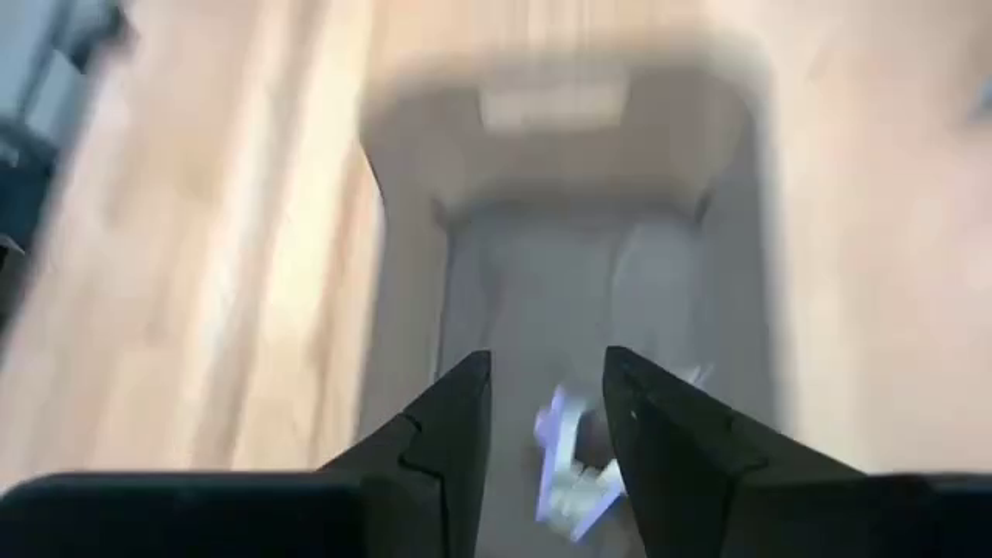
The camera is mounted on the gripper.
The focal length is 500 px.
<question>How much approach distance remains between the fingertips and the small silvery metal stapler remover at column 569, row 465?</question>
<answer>0.068 m.</answer>
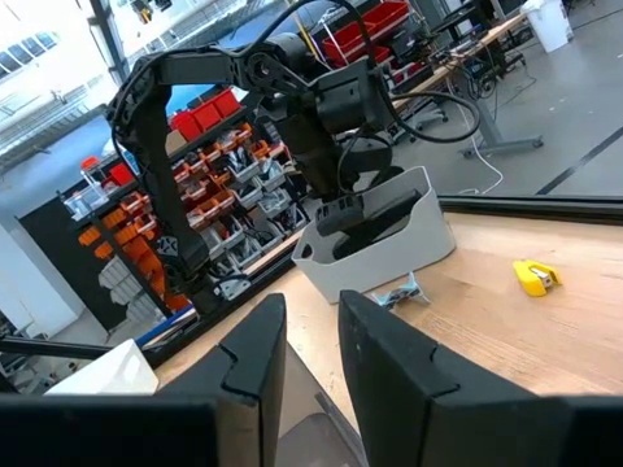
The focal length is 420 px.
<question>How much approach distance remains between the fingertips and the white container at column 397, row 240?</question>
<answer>0.361 m.</answer>
